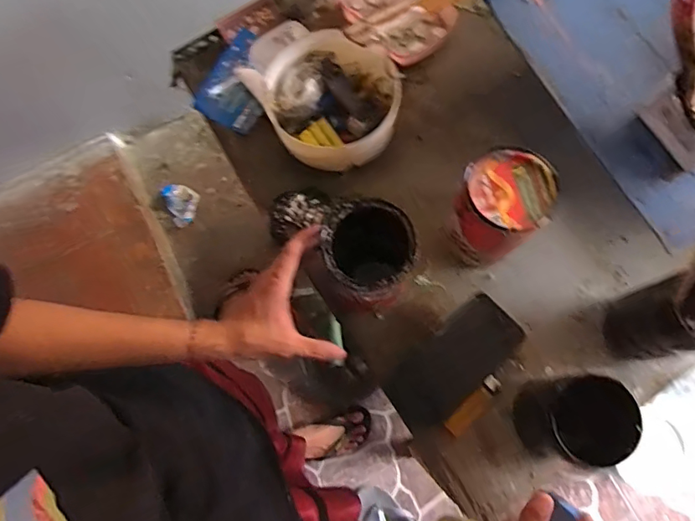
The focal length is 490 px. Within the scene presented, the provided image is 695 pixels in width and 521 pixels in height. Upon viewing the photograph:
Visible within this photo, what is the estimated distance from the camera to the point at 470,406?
59.3cm

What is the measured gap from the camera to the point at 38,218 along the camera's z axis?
1.456 m

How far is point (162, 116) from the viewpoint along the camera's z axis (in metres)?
1.629

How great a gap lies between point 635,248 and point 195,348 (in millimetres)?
556

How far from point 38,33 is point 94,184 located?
0.423 m

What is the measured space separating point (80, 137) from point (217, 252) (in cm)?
55.9

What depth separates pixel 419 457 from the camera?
1.326 m

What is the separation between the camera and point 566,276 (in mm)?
632

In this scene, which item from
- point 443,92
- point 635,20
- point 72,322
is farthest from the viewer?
point 443,92

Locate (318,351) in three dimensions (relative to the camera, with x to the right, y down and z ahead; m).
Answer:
(-0.029, 0.093, 0.502)

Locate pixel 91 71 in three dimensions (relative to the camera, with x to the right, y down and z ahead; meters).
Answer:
(-0.762, -0.563, 1.482)

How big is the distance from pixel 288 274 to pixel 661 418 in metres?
1.062

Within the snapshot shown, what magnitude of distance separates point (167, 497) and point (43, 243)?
1.276 metres

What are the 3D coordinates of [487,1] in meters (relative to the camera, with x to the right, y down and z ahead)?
(0.165, -0.304, 0.574)

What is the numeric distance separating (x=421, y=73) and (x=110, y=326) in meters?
0.538

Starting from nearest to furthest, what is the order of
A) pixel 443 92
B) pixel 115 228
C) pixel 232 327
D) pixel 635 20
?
pixel 232 327 < pixel 635 20 < pixel 443 92 < pixel 115 228

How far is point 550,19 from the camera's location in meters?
0.594

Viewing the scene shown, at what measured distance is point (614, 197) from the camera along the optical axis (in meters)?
0.662

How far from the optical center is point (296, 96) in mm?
636

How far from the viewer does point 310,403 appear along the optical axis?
1.368 metres

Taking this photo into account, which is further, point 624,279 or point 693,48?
point 624,279

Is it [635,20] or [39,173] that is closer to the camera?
[635,20]
